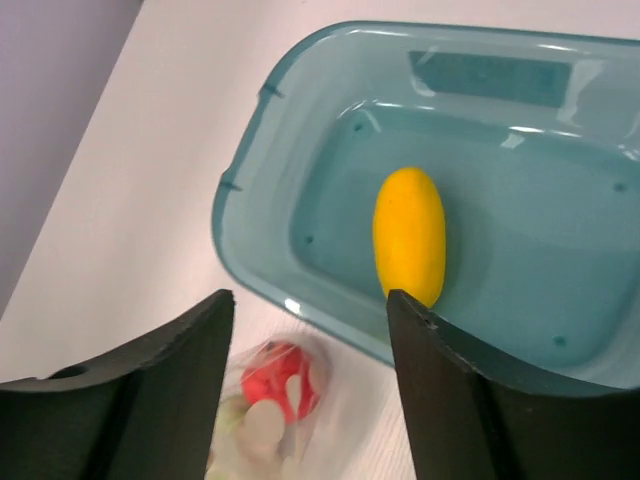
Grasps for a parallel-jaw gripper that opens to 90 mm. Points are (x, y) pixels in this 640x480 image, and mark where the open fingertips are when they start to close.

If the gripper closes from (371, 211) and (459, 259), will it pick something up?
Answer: Yes

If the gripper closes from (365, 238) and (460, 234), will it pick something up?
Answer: Yes

